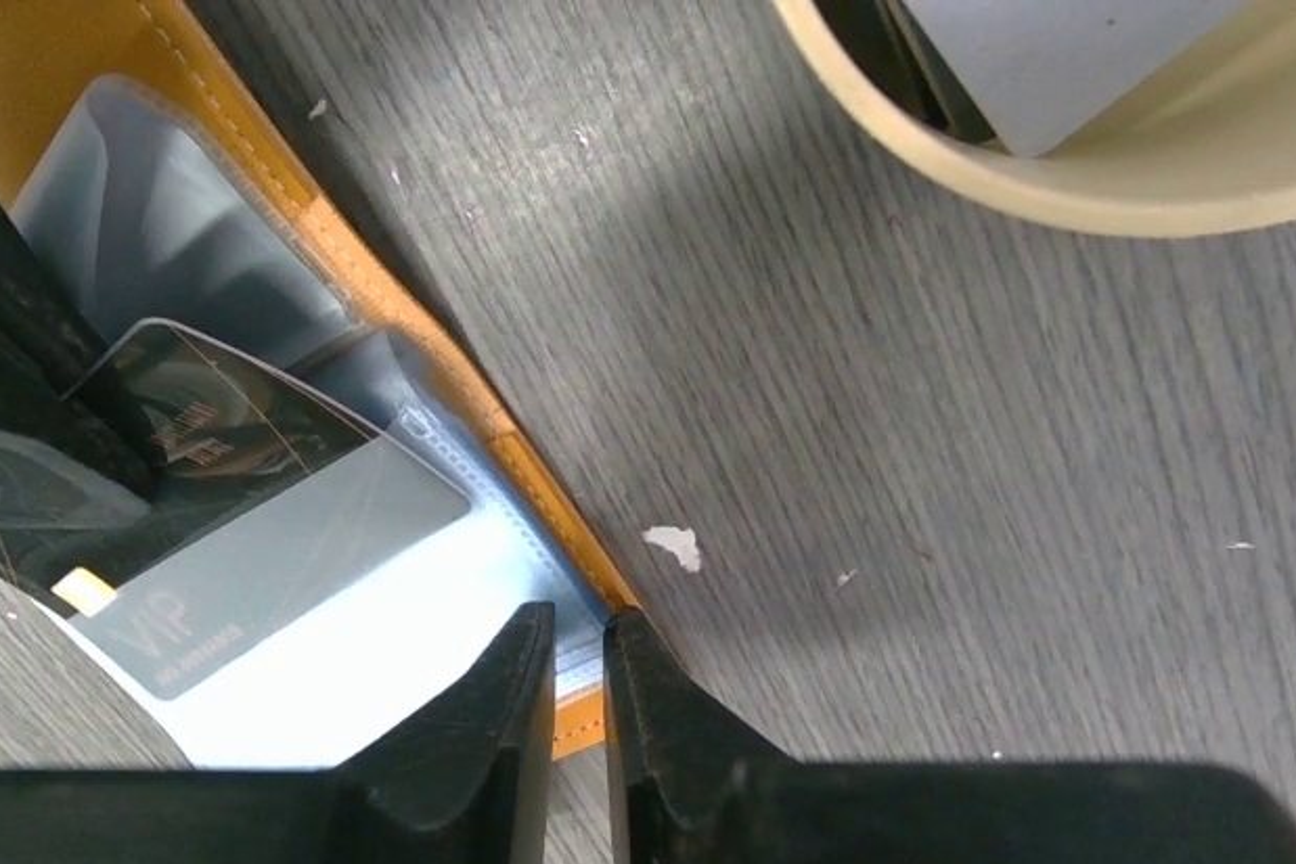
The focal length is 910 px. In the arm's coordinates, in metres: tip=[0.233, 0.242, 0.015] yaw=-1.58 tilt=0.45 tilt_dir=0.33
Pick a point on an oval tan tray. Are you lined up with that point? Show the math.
Oval tan tray: pixel (1183, 176)
Spot straight below the gripper: (576, 613)
Offset right in the picture ≈ 0.060 m
Offset up in the picture ≈ 0.074 m
Picture right, in the arm's axes = (cos(yaw), sin(yaw)) = (cos(-1.58), sin(-1.58)) = (-0.009, -1.000)
Picture up, in the arm's axes = (-sin(yaw), cos(yaw)) = (1.000, -0.009)
Move = offset right × picture right + offset up × picture up = 0.060 × (-0.009, -1.000) + 0.074 × (1.000, -0.009) = (0.073, -0.061) m
New position = tip + move = (0.233, 0.242) + (0.073, -0.061) = (0.306, 0.181) m
Distance to move = √(0.073² + (-0.061)²) = 0.095 m
Lined up (within 0.02 m)? 0.095 ≥ 0.02, so no
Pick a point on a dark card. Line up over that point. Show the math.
Dark card: pixel (216, 411)
Spot straight below the gripper: (576, 613)
Offset right in the picture ≈ -0.048 m
Offset up in the picture ≈ 0.040 m
Picture right, in the arm's axes = (cos(yaw), sin(yaw)) = (cos(-1.58), sin(-1.58)) = (-0.009, -1.000)
Picture up, in the arm's axes = (-sin(yaw), cos(yaw)) = (1.000, -0.009)
Move = offset right × picture right + offset up × picture up = -0.048 × (-0.009, -1.000) + 0.040 × (1.000, -0.009) = (0.040, 0.048) m
New position = tip + move = (0.233, 0.242) + (0.040, 0.048) = (0.273, 0.290) m
Distance to move = √(0.040² + 0.048²) = 0.062 m
Lined up to begin with (within 0.02 m)? 0.062 ≥ 0.02, so no
